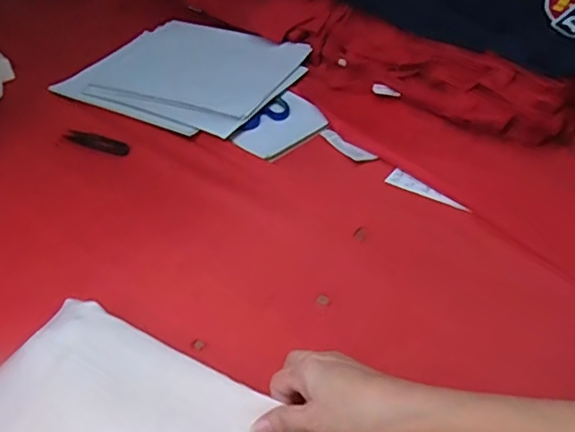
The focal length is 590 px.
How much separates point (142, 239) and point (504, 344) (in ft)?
1.204

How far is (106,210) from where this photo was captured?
643 millimetres

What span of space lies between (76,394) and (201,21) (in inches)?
27.72

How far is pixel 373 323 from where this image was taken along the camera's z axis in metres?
0.540

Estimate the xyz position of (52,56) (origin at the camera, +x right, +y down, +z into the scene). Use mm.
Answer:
(-362, -245, 907)

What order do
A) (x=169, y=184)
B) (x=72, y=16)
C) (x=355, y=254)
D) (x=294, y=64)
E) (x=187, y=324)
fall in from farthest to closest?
(x=72, y=16), (x=294, y=64), (x=169, y=184), (x=355, y=254), (x=187, y=324)

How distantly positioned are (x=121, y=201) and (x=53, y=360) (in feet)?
0.770

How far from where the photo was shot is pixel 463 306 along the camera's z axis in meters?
0.552

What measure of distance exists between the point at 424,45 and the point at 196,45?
34.7 cm

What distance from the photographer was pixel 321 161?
70.5 cm

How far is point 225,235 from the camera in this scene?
62.3 centimetres

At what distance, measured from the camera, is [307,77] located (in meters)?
0.843

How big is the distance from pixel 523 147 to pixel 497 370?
31.7cm

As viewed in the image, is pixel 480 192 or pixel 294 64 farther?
pixel 294 64

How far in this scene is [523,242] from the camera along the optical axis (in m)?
0.599

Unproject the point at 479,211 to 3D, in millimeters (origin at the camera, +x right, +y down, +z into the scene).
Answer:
(207, -4, 635)

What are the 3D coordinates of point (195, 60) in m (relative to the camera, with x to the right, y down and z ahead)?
(-0.135, -0.228, 0.863)

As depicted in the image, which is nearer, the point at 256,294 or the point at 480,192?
the point at 256,294

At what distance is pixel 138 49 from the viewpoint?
2.950 ft

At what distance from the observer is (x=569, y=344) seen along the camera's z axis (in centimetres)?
51.3

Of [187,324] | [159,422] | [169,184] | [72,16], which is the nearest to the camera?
[159,422]

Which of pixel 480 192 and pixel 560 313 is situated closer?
pixel 560 313

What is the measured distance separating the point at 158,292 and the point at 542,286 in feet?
1.212
